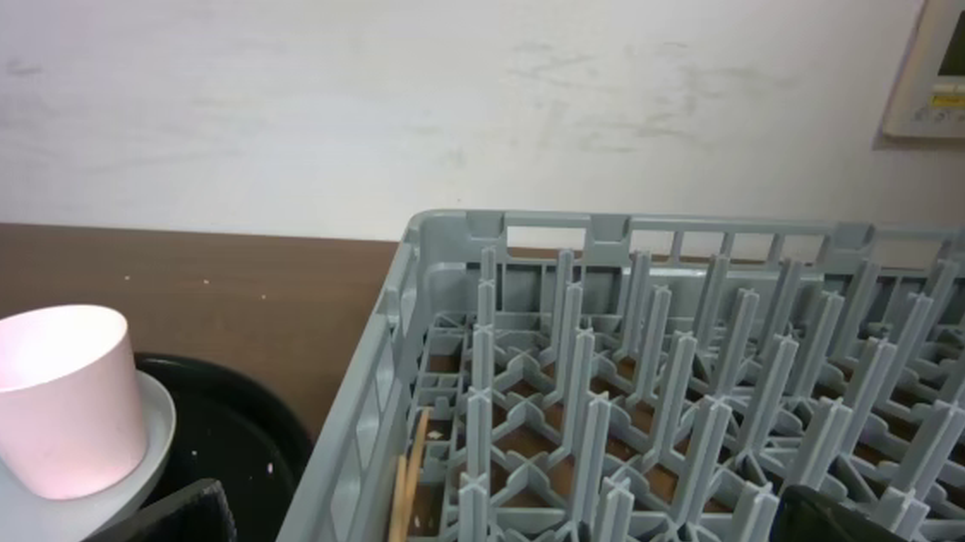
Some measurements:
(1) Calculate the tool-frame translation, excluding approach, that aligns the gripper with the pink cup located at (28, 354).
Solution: left 25.3 centimetres, down 7.6 centimetres
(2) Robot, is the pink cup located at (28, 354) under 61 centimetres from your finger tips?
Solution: yes
